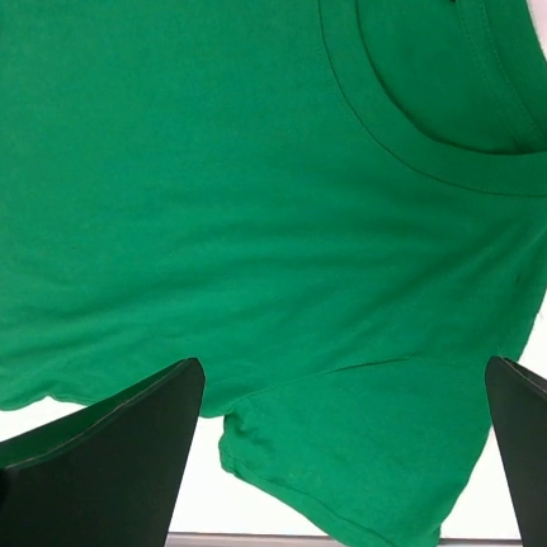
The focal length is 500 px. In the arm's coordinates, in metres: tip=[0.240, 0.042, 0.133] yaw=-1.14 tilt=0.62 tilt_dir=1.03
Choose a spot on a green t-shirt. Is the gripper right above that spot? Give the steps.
Green t-shirt: pixel (301, 196)
Where the gripper would land: (433, 262)
Gap right in the picture ≈ -0.074 m
Gap up in the picture ≈ 0.028 m
Picture right, in the arm's axes = (cos(yaw), sin(yaw)) = (cos(-1.14), sin(-1.14)) = (0.418, -0.909)
Picture up, in the arm's axes = (-sin(yaw), cos(yaw)) = (0.909, 0.418)
Move = gap right · picture right + gap up · picture up = -0.074 · (0.418, -0.909) + 0.028 · (0.909, 0.418) = (-0.005, 0.079) m
Goal = tip + move = (0.240, 0.042) + (-0.005, 0.079) = (0.235, 0.121) m
Length of the move = √((-0.005)² + 0.079²) = 0.079 m
Lined up (within 0.02 m)? 0.079 ≥ 0.02, so no
